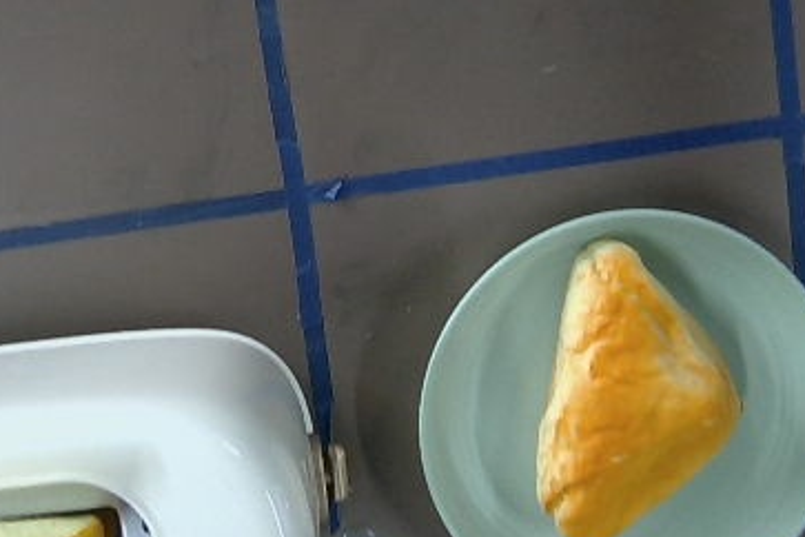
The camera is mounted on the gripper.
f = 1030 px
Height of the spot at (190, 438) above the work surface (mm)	155
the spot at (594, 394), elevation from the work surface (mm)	44
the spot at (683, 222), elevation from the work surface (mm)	18
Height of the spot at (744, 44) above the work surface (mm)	0
